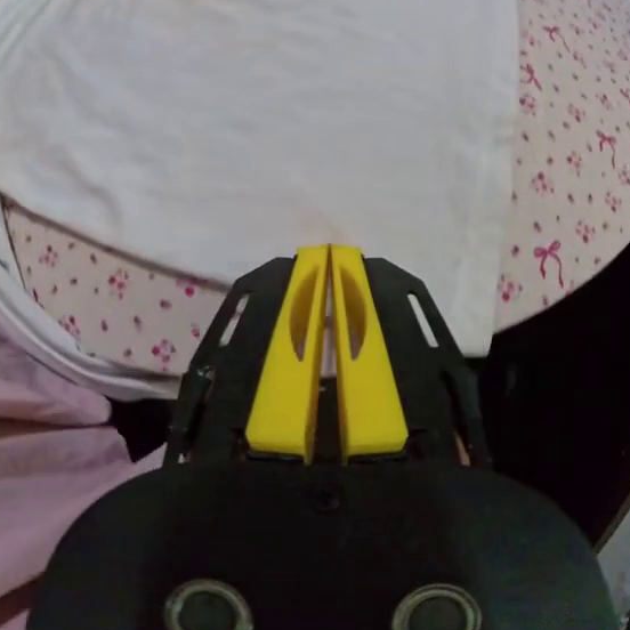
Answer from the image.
estimated depth of the surface at (x=510, y=232): 0.215 meters
the surface at (x=136, y=277) range from camera: 0.228 meters
the surface at (x=233, y=82) camera depth: 0.212 meters
the surface at (x=510, y=232)–the surface at (x=233, y=82) distance: 0.256 meters
est. distance the surface at (x=127, y=241) to the surface at (x=156, y=88): 0.139 meters
the surface at (x=156, y=88) z distance from camera: 0.214 meters
lens-to-surface at (x=513, y=116) distance: 0.207 meters
the surface at (x=513, y=116) → the surface at (x=97, y=14) length: 0.465 meters
